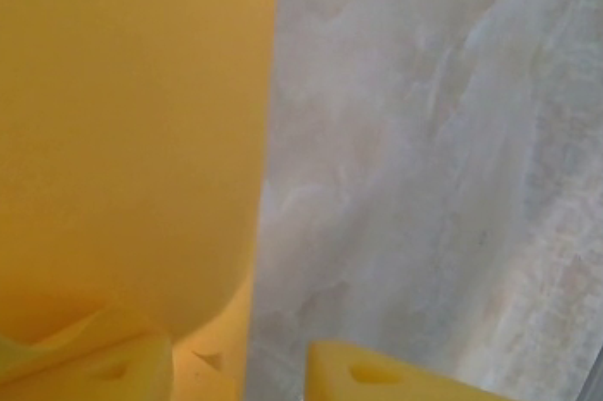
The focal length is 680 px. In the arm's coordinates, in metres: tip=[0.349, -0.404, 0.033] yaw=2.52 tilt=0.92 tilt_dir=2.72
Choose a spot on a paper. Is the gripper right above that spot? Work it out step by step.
Paper: pixel (42, 136)
Going straight down, the gripper lands at: (175, 337)
Error right in the picture ≈ -0.020 m
Error up in the picture ≈ 0.036 m
Picture right, in the arm's axes = (cos(yaw), sin(yaw)) = (cos(2.52), sin(2.52)) = (-0.813, 0.582)
Picture up, in the arm's axes = (-sin(yaw), cos(yaw)) = (-0.582, -0.813)
Move = error right · picture right + error up · picture up = -0.020 · (-0.813, 0.582) + 0.036 · (-0.582, -0.813) = (-0.005, -0.041) m
New position = tip + move = (0.349, -0.404) + (-0.005, -0.041) = (0.344, -0.445) m
Distance to move = √((-0.005)² + (-0.041)²) = 0.041 m
Lined up (within 0.02 m)? 0.041 ≥ 0.02, so no
